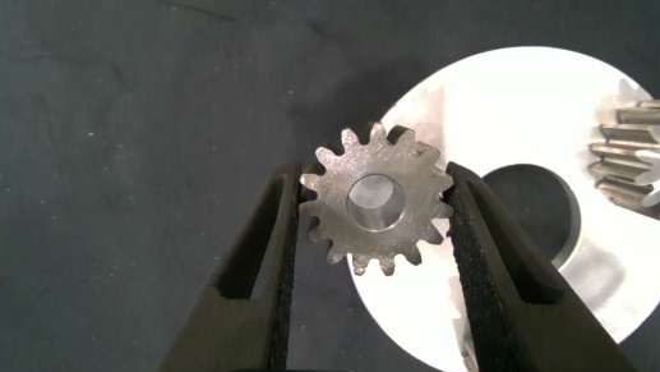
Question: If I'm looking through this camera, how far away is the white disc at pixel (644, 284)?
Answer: Approximately 165mm

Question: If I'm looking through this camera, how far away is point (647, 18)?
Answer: Approximately 155mm

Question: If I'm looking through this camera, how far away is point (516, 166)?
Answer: Approximately 164mm

